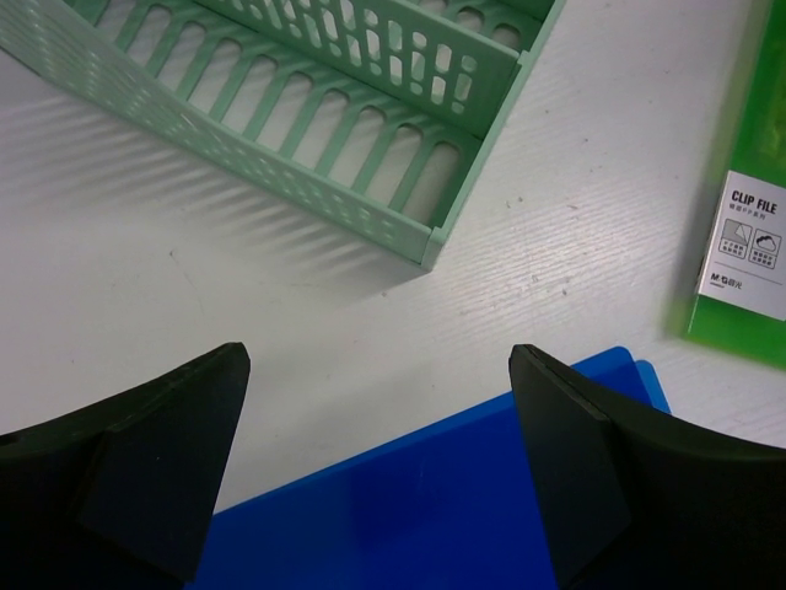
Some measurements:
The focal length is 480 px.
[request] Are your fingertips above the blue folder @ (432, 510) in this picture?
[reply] Yes.
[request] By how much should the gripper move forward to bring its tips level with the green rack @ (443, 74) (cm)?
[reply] 14.2 cm along the approach axis.
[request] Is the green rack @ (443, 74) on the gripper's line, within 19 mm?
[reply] no
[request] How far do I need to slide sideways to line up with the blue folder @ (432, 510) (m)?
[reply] It comes to 0.025 m right.
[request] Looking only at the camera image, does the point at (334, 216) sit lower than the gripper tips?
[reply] No.
